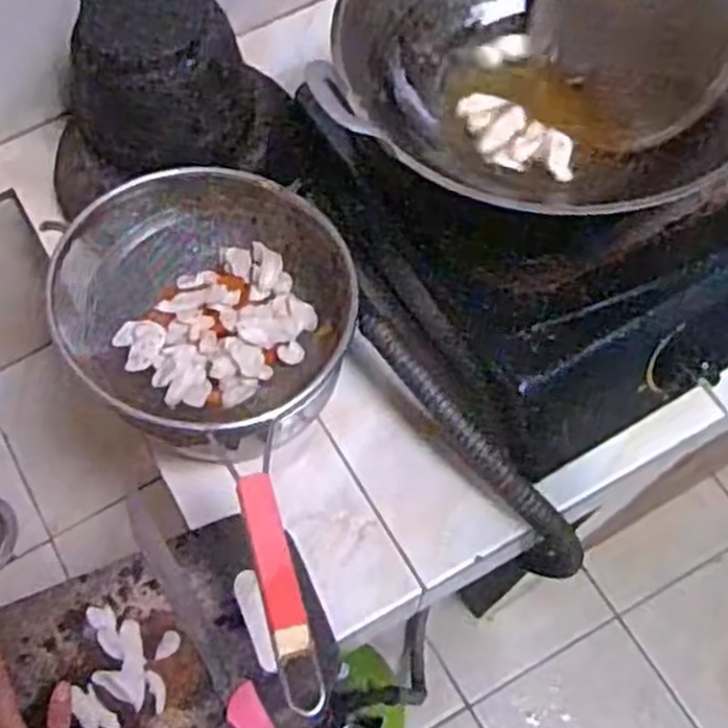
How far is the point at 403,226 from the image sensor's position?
2.131 feet

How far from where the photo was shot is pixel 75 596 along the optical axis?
59.3cm

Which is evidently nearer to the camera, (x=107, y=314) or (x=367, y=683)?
(x=107, y=314)

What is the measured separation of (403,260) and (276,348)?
0.405 ft

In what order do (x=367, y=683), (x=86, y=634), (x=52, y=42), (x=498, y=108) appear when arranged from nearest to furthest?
1. (x=86, y=634)
2. (x=498, y=108)
3. (x=52, y=42)
4. (x=367, y=683)

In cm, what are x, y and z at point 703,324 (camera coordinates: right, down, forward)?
(25.6, -2.8, 64.8)

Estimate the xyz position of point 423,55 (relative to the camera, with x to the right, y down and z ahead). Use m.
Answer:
(0.045, -0.241, 0.662)

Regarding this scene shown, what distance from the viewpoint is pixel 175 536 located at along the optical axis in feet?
2.04

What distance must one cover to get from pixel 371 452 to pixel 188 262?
0.711 ft

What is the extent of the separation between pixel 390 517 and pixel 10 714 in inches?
12.42

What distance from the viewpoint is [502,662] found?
1301 millimetres

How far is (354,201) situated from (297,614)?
0.33 m

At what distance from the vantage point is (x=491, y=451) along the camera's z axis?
2.073 feet

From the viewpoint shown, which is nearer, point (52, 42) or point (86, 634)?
point (86, 634)

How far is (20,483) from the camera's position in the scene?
918 mm

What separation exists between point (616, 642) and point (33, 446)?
94.3cm

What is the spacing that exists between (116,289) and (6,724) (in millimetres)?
323

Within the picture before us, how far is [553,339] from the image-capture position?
0.62 meters

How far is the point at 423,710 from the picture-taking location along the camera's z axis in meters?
1.27

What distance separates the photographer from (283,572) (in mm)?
479

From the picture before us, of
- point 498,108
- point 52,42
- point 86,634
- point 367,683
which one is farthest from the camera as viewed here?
point 367,683

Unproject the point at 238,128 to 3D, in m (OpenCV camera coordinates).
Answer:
(-0.113, -0.209, 0.729)

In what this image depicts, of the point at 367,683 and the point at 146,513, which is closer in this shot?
the point at 146,513
